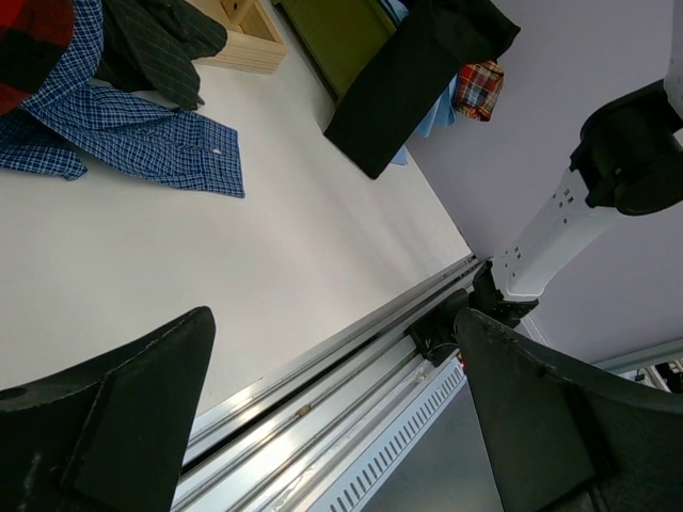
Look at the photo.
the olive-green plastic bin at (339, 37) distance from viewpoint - 0.721 meters.
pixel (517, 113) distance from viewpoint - 0.806 meters.
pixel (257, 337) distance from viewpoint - 0.437 meters.
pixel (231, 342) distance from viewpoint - 0.414 meters.
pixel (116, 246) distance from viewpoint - 0.382 meters.
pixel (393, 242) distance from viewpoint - 0.688 meters.
